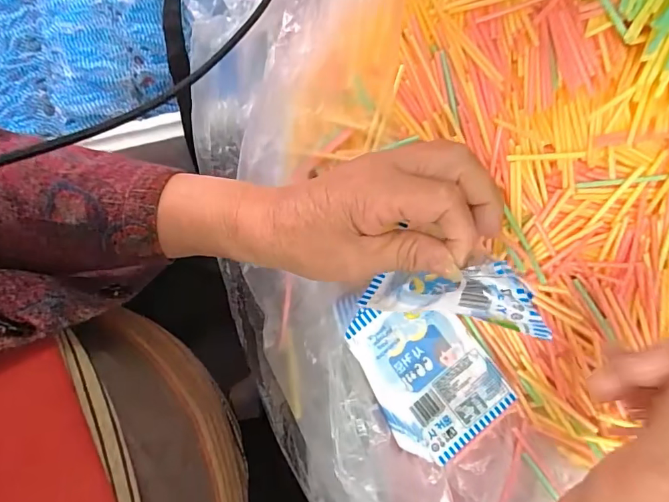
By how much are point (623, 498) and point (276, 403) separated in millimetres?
212

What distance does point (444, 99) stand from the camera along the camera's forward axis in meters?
0.32

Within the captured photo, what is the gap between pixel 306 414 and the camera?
0.920ft

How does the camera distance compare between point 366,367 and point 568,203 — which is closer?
point 366,367

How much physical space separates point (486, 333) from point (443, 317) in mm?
35

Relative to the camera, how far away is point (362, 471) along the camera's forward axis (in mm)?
277

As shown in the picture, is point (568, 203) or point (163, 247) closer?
point (163, 247)

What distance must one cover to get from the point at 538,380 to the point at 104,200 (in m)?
0.30

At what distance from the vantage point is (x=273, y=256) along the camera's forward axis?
24.6 cm

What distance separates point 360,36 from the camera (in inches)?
10.95

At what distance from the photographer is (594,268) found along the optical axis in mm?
315

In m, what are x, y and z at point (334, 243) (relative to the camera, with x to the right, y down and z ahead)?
(0.000, -0.004, 0.224)

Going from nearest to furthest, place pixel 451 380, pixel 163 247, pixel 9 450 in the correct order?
pixel 9 450 < pixel 163 247 < pixel 451 380

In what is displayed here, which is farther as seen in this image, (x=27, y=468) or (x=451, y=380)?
(x=451, y=380)

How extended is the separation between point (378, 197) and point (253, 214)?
7.2 centimetres

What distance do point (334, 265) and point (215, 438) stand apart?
186 mm

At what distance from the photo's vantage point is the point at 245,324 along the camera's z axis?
0.34 m

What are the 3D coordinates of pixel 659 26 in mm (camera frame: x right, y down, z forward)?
(188, -130, 258)

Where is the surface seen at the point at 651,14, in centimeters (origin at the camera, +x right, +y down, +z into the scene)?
(18.8, -14.1, 26.5)

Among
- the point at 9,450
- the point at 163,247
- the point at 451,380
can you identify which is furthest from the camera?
the point at 451,380

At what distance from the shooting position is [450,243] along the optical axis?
0.22 metres

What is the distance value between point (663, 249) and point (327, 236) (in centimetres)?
24.6

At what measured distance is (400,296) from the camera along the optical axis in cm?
24.5
